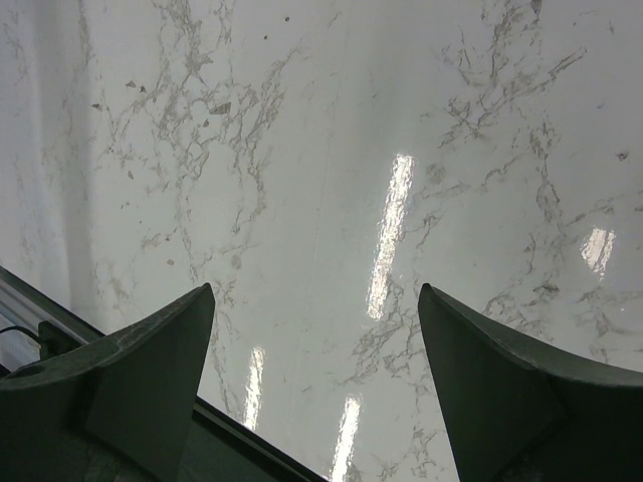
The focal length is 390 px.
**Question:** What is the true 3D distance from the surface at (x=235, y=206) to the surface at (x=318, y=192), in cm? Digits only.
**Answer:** 8.7

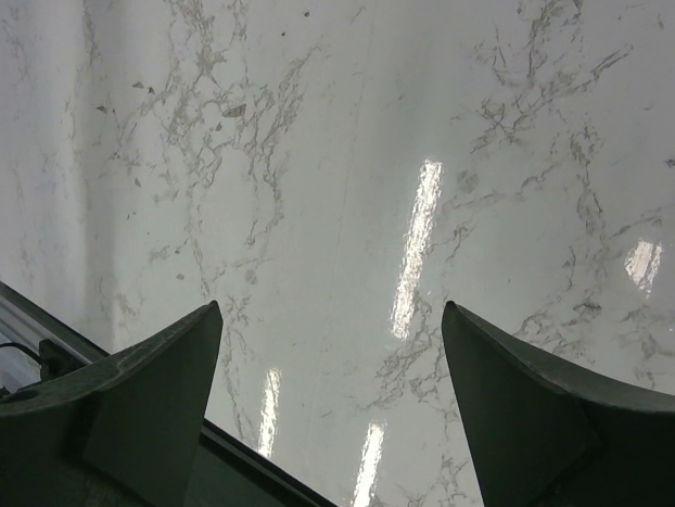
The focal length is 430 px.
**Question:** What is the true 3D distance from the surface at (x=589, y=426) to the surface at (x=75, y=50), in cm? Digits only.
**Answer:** 54.2

